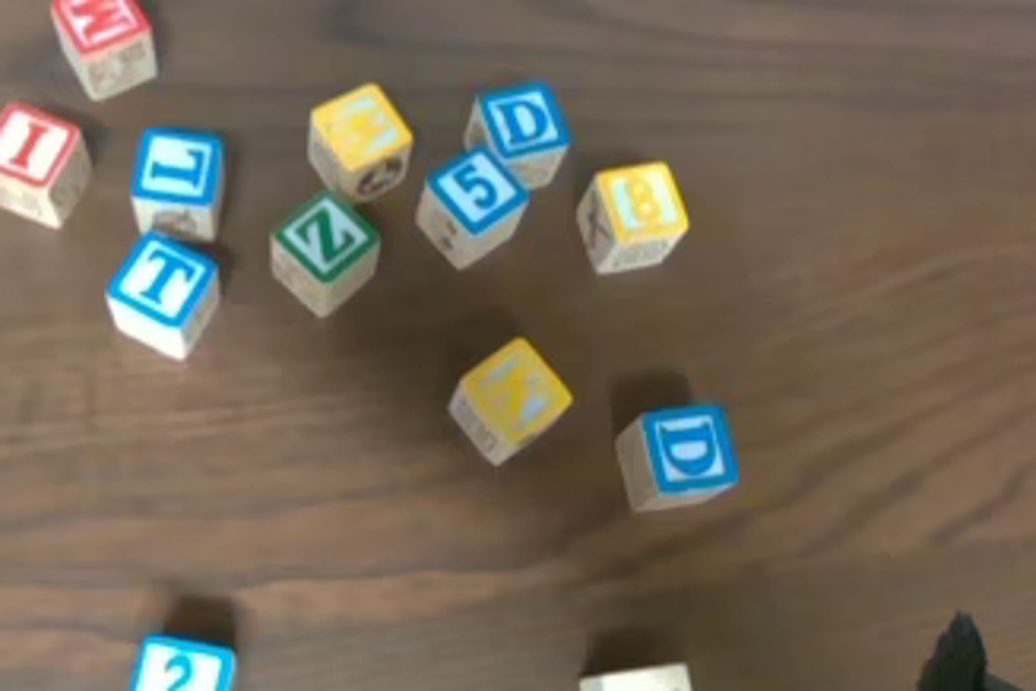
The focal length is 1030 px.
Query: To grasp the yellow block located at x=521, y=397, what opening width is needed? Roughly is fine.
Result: About 3cm.
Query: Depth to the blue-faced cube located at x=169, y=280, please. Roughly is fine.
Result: About 37cm.
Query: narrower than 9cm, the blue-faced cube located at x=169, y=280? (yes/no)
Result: Yes.
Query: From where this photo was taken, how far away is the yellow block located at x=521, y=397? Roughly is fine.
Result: About 37cm.
